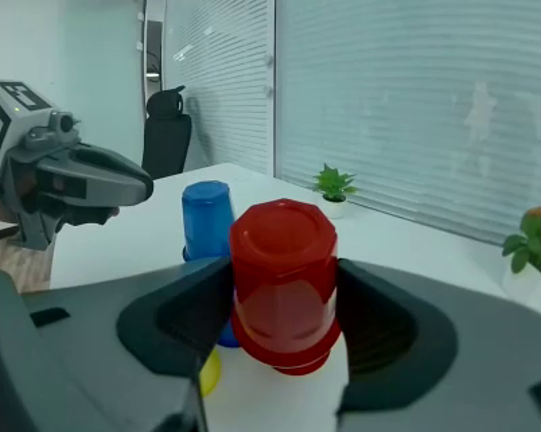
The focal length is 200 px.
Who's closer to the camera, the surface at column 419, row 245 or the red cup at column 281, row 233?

red cup at column 281, row 233

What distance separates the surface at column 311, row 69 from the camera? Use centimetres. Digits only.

43.6

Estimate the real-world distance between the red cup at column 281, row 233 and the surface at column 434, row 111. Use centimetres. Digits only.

43.0

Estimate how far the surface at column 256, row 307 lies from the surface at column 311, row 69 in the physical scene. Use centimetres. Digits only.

55.4

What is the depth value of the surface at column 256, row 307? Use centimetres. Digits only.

9.6

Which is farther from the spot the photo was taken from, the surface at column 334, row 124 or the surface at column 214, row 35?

surface at column 214, row 35

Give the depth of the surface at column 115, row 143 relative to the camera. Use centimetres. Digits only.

174.6

